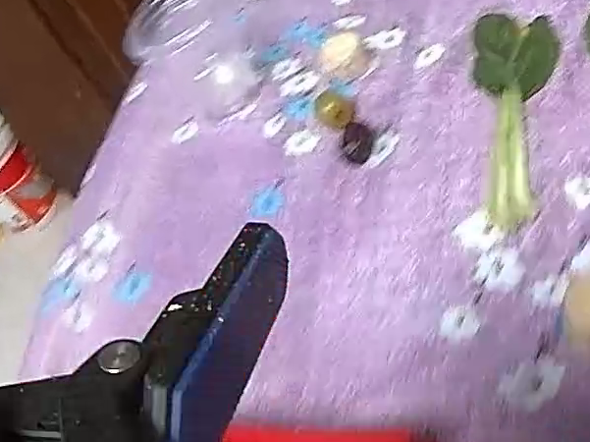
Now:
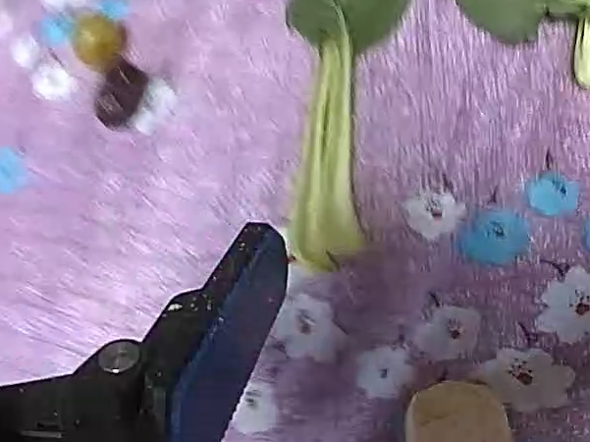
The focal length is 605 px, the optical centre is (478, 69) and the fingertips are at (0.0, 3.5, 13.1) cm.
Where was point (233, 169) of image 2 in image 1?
[445, 179]
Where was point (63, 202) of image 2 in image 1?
[318, 217]
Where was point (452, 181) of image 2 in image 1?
out of view
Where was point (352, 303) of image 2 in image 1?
[531, 249]
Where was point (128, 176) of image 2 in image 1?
[366, 194]
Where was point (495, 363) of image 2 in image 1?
out of view
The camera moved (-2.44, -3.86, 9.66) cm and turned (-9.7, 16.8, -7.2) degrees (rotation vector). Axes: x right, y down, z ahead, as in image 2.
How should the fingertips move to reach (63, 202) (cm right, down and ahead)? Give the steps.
Match in image 1: (318, 217)
Lens distortion: too large to triangulate
Estimated depth ≈ 18.5 cm
Right of the camera ≈ -15.7 cm
Down from the camera ≈ 5.0 cm
From the fingertips = (right, down, depth) - fingertips = (-15.7, 5.0, 18.5) - (0.0, 3.5, 13.1) = (-15.7, 1.5, 5.4) cm
Between the fingers? no
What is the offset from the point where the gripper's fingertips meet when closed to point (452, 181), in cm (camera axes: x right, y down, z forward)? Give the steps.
Match in image 1: out of view, so can't triangulate
Estimated depth ≈ 20.5 cm
Right of the camera = (x - centre x) · depth / focal length = (452 - 478) · 20.5 / 605 = -0.9 cm
Down from the camera = (y - centre y) · depth / focal length = (181 - 69) · 20.5 / 605 = 3.8 cm
From the fingertips = (right, down, depth) - fingertips = (-0.9, 3.8, 20.5) - (0.0, 3.5, 13.1) = (-0.9, 0.3, 7.4) cm
Between the fingers? no
